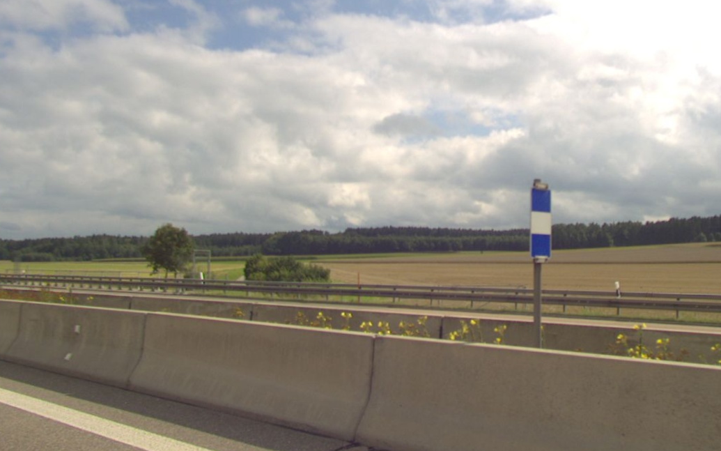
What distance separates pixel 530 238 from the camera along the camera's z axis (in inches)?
212

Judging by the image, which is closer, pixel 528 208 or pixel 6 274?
pixel 528 208

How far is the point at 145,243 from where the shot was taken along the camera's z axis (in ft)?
265

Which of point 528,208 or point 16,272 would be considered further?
point 16,272

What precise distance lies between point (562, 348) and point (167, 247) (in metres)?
77.4

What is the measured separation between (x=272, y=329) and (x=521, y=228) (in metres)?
4.65

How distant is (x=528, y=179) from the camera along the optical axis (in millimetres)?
5426

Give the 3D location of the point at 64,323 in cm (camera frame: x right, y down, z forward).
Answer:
(-382, 124, 929)

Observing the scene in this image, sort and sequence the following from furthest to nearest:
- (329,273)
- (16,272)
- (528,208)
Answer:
(329,273) > (16,272) > (528,208)

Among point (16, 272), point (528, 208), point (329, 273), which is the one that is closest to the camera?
point (528, 208)

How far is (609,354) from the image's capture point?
254 inches

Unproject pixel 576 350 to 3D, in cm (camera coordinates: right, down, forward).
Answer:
(214, 119, 669)

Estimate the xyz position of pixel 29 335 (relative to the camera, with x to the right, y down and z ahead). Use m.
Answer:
(-4.59, 1.49, 9.99)

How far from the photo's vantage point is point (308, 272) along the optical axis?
2835 inches

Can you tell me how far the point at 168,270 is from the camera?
79.9 meters

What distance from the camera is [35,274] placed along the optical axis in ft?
187

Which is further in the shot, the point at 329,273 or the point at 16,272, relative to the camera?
the point at 329,273

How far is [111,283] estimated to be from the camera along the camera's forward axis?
4615 centimetres

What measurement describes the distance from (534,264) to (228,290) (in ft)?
108

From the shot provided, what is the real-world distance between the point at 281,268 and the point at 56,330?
68144 mm

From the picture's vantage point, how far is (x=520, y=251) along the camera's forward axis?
540 centimetres

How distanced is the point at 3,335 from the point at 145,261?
2809 inches

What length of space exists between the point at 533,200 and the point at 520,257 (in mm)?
449
